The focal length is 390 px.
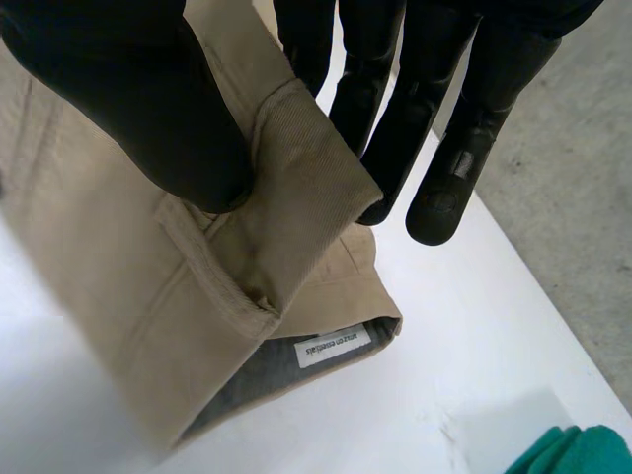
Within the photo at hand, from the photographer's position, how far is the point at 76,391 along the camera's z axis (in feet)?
0.597

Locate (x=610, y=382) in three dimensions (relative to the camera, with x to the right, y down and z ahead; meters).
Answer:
(0.435, 0.217, 0.562)

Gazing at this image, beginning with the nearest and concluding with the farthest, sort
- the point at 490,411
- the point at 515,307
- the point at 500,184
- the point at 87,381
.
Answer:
the point at 87,381 → the point at 490,411 → the point at 515,307 → the point at 500,184

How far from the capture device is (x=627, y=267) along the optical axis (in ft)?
1.726

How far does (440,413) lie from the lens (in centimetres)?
31.9

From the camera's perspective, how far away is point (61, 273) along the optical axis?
0.633 ft

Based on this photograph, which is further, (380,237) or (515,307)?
(515,307)

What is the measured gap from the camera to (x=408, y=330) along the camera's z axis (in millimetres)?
350

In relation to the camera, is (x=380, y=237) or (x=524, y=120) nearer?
(x=380, y=237)

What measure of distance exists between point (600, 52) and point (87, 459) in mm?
675

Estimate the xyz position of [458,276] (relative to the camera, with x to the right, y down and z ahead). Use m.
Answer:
(0.172, 0.051, 0.456)

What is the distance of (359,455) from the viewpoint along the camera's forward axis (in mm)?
254

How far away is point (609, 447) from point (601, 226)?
0.299 metres

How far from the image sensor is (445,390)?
1.106ft

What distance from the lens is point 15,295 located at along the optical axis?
0.189 m

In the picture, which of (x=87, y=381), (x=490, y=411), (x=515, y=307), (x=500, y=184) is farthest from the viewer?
(x=500, y=184)

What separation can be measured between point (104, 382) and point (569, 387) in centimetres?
52.7

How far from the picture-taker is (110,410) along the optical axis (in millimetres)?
186

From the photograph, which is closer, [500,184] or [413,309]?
[413,309]

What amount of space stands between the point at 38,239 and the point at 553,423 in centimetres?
49.7

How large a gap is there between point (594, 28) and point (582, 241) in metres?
0.286

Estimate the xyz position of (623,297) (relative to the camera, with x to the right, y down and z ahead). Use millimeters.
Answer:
(432, 89, 535)

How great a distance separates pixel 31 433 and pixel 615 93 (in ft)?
2.208
